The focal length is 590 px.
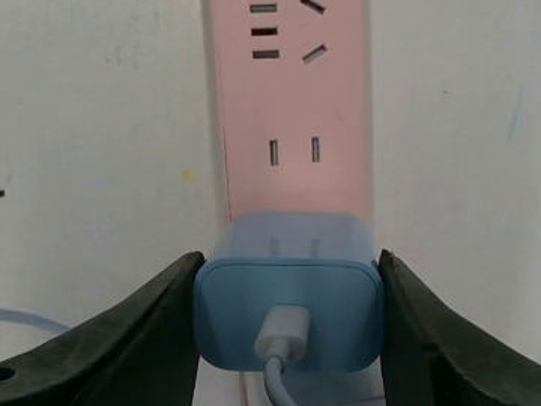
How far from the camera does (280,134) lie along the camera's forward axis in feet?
0.57

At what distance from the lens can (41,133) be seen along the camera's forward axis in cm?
19.0

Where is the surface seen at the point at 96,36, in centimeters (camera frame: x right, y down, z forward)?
(-5.3, -5.1, 18.5)

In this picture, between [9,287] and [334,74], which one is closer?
[334,74]

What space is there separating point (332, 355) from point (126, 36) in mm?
118

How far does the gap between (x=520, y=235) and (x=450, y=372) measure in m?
0.16

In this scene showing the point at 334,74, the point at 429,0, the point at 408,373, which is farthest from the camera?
the point at 429,0

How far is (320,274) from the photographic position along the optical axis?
12.4 cm

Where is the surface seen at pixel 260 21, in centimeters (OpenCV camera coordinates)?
(-0.3, -5.1, 16.5)

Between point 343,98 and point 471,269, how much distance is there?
93mm

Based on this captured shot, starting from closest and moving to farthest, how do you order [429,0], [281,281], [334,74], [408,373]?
1. [408,373]
2. [281,281]
3. [334,74]
4. [429,0]

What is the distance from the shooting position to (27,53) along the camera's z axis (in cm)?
18.4

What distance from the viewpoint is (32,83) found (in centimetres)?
18.6

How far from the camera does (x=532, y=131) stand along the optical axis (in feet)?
0.69

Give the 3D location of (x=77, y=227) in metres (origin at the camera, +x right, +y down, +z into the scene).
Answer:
(-0.063, 0.008, 0.199)

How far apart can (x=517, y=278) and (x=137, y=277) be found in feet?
0.47

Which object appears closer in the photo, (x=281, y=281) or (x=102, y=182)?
(x=281, y=281)

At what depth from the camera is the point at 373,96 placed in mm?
201

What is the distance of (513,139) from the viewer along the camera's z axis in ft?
0.69

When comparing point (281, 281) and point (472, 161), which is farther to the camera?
point (472, 161)

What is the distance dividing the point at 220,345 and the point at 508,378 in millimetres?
73

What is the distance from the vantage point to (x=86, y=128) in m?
0.19

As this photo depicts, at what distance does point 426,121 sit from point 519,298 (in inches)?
3.27
